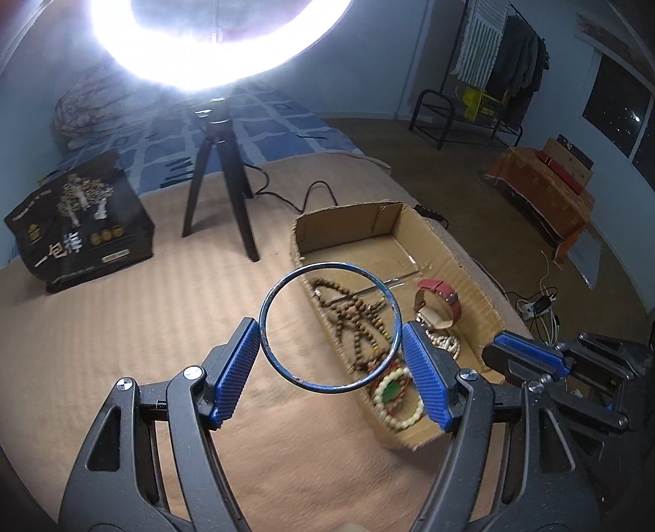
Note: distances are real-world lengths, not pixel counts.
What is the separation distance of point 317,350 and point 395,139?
62.77 inches

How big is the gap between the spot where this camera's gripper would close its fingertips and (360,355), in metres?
0.133

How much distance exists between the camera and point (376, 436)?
195 mm

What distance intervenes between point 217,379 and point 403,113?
2.261 meters

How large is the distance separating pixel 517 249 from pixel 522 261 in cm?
7.2

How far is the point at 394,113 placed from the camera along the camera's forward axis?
5.876 feet

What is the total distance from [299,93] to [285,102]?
0.718 metres

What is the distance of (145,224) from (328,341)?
28.8cm

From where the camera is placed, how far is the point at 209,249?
316mm

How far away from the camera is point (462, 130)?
2044 mm

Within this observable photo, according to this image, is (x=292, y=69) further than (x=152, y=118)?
Yes

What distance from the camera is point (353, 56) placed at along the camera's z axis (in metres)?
1.284

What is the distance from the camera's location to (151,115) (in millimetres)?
657

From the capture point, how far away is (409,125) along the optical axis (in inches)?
66.27

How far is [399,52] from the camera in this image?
4.413 ft

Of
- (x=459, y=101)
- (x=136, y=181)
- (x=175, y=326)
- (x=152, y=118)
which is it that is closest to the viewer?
(x=175, y=326)

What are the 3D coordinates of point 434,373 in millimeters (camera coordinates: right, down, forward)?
(37, 40, 76)

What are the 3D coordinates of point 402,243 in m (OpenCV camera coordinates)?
(0.107, -0.022, 0.354)

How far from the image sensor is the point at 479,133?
85.52 inches

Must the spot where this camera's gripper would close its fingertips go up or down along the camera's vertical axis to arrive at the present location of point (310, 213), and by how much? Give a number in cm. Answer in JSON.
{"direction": "up", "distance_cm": 8.6}

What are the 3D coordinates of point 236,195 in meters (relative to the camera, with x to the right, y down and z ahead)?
(-0.107, -0.073, 0.276)

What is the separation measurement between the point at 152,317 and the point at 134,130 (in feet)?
2.526

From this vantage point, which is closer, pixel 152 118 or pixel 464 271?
pixel 464 271

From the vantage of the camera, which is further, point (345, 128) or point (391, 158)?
point (345, 128)

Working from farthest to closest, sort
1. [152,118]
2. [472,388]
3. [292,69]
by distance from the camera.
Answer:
[292,69], [152,118], [472,388]

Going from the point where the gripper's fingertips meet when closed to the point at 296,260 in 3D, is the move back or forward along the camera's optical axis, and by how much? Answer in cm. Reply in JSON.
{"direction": "forward", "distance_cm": 11.4}

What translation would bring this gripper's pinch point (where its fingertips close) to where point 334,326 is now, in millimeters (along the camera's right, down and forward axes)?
(7, 39, 133)
